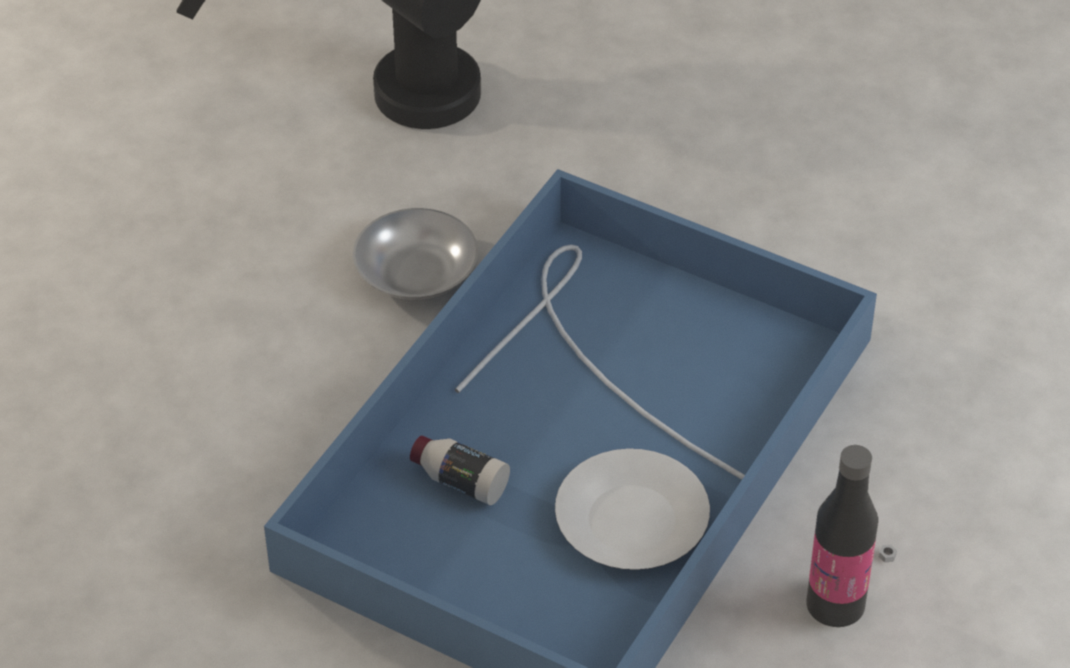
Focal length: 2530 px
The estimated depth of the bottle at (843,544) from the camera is 2.45 metres.
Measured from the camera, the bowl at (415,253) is 2.91 metres away.
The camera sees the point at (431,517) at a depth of 2.64 metres.
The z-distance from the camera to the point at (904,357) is 2.80 metres.
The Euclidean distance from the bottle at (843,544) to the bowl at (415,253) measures 0.70 metres.
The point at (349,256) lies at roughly 2.91 metres from the camera.
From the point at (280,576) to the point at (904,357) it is 0.73 metres.
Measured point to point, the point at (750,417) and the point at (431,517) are 0.37 metres apart.
